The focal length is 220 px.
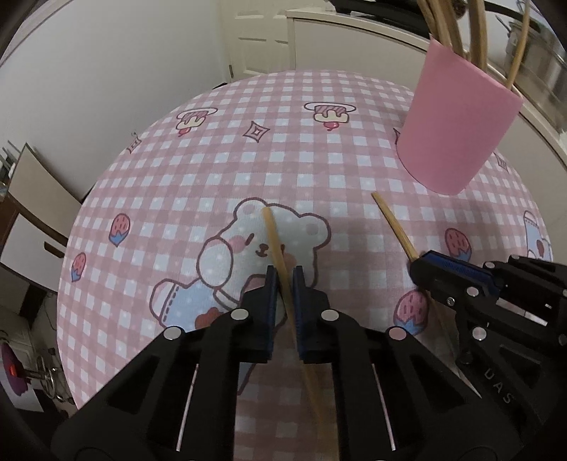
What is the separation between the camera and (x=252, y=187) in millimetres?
160

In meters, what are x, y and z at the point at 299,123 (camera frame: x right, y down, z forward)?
(0.013, -0.090, 0.194)

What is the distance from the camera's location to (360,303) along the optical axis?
4.56 inches

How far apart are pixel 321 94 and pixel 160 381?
0.272 meters

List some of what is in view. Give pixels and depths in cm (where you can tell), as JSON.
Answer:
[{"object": "pink cup", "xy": [457, 128], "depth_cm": 10.0}, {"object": "door", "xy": [258, 32], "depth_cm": 88.9}, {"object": "pink checked cloth", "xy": [283, 149], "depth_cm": 17.7}, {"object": "white counter", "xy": [354, 28]}, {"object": "wooden chopstick", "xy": [274, 241], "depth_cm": 13.5}]

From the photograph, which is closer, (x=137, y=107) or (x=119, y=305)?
(x=119, y=305)

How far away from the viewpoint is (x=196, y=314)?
0.117 meters

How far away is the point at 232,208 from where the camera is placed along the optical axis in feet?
0.497

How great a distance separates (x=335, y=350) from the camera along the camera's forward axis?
6.4 centimetres

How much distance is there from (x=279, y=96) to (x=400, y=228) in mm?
190

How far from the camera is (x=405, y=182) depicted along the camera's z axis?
0.510ft

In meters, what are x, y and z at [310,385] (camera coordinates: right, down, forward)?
(0.014, 0.091, 0.094)

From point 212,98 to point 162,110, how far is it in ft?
4.322

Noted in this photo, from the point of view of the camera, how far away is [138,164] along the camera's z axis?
18.6 cm

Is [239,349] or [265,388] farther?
[265,388]

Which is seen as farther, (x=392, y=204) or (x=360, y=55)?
(x=360, y=55)

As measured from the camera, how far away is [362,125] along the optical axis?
19.0 centimetres

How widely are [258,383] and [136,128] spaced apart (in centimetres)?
153.2
